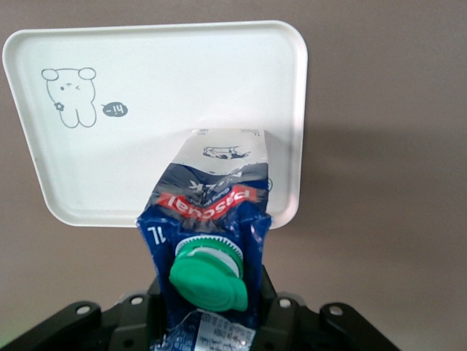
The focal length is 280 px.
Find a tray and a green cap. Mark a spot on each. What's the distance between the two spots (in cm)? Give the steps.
Tray: pixel (111, 99), depth ≈ 30.5 cm
Green cap: pixel (206, 272), depth ≈ 11.6 cm
Difference across the image ≈ 17.4 cm
Depth difference = 30.5 - 11.6 = 18.9 cm
Straight-line distance = sqrt(difference across the image^2 + depth difference^2) = sqrt(17.4^2 + 18.9^2) = 25.7 cm
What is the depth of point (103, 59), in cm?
29.0
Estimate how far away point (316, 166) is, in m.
0.317
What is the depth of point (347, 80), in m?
0.283
